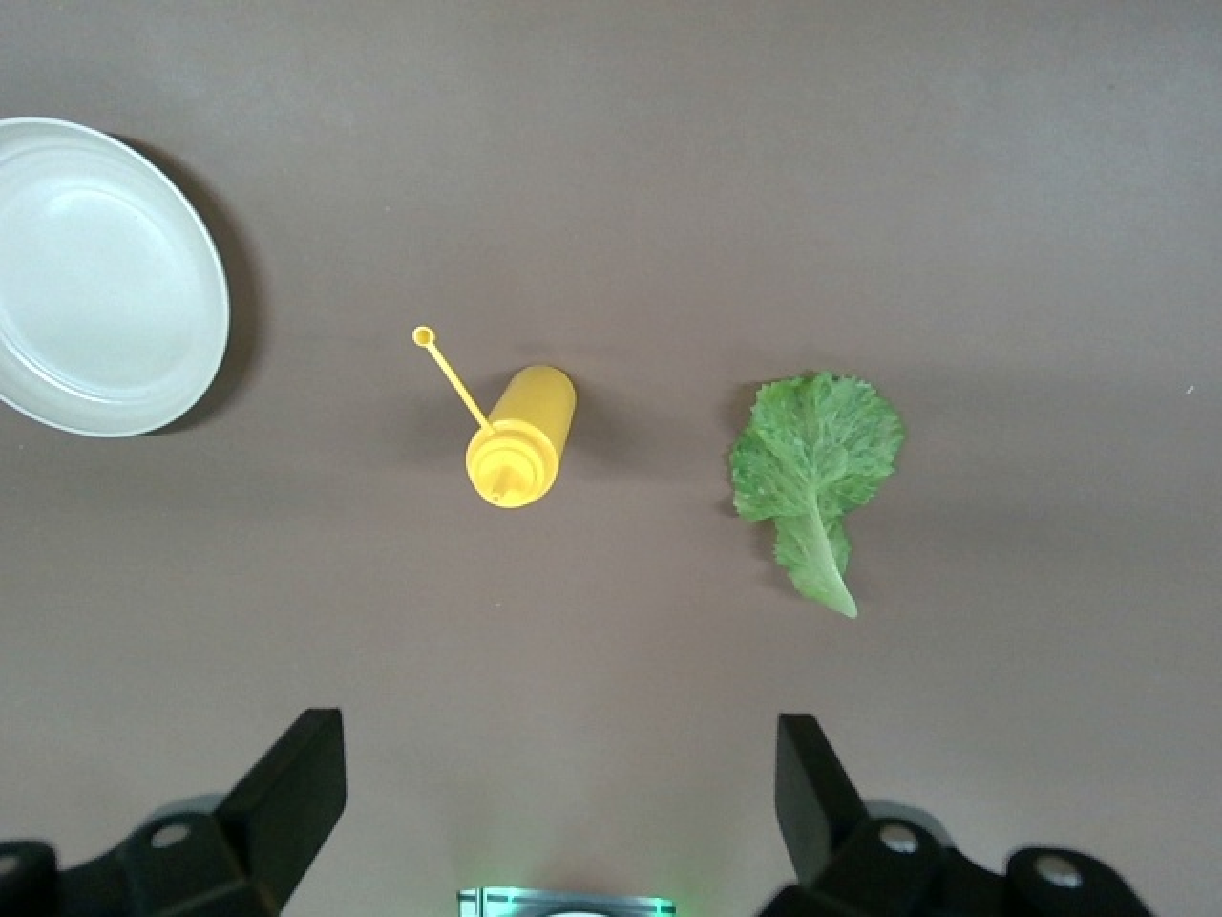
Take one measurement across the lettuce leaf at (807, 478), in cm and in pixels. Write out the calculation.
True span ~ 13.8 cm
Edge pixels: (784, 567), (835, 377)
Apparent span = sqrt((835 - 784)**2 + (567 - 377)**2) = 197 px
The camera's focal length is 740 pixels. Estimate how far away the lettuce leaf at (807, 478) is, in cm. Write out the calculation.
Depth = focal length * true span / apparent span = 740 * 13.8 / 197 = 51.8 cm
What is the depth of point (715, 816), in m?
0.63
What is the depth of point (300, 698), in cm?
59.8
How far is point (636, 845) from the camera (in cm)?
64.2
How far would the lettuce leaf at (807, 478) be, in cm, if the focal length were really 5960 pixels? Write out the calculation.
Depth = focal length * true span / apparent span = 5960 * 13.8 / 197 = 417.5 cm
